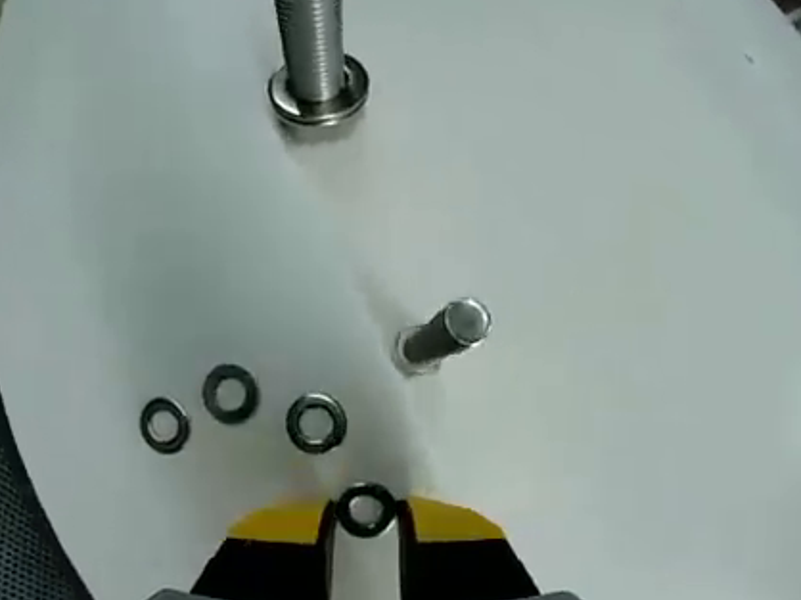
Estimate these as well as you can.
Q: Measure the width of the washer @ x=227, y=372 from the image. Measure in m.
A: 0.019 m
